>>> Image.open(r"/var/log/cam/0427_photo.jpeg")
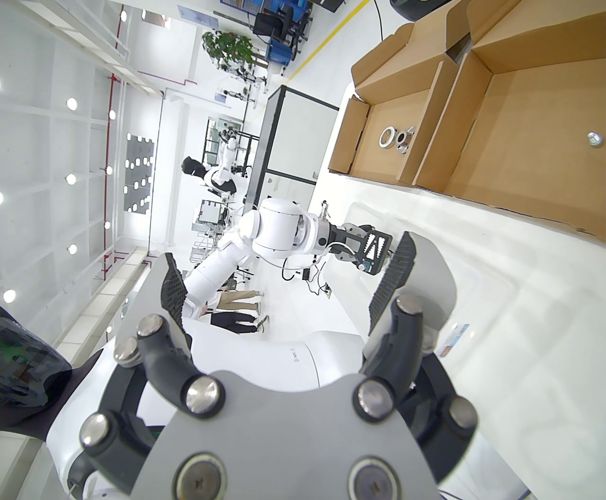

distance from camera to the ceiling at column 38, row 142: 332 cm.
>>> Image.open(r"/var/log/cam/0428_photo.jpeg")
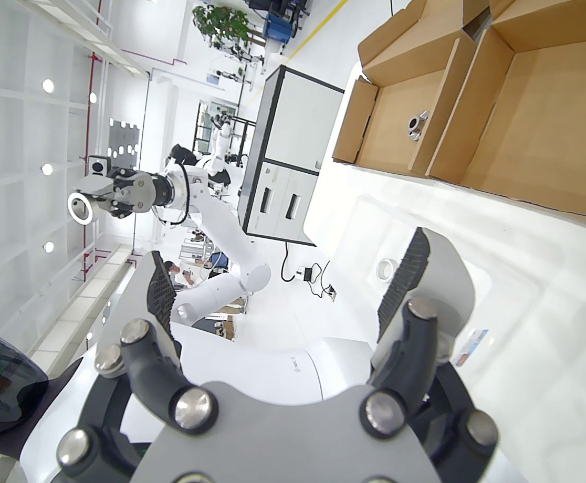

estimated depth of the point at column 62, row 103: 409 cm.
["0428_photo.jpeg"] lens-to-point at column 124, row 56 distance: 467 cm.
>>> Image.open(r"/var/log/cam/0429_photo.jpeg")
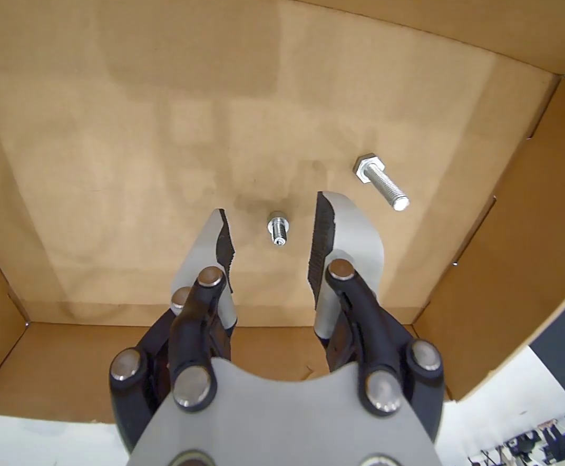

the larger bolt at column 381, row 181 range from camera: 11 cm.
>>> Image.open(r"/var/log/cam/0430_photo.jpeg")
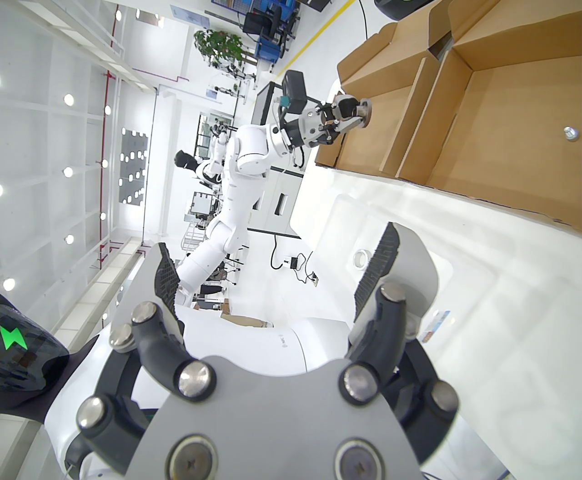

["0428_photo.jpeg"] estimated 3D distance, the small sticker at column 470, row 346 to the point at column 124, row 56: 678 cm.
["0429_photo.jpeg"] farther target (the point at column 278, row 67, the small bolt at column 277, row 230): The small bolt at column 277, row 230.
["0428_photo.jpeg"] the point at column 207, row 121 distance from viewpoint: 558 cm.
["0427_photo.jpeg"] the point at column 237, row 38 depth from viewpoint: 387 cm.
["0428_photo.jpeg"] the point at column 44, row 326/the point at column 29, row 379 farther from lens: The point at column 44, row 326.
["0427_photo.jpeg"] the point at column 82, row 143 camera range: 430 cm.
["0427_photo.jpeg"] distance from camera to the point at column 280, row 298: 335 cm.
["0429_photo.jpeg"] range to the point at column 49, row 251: 15 cm.
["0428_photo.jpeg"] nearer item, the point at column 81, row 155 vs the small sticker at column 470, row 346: The small sticker at column 470, row 346.
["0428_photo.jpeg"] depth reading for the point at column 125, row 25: 475 cm.
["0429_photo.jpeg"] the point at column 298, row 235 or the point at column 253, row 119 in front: The point at column 253, row 119.
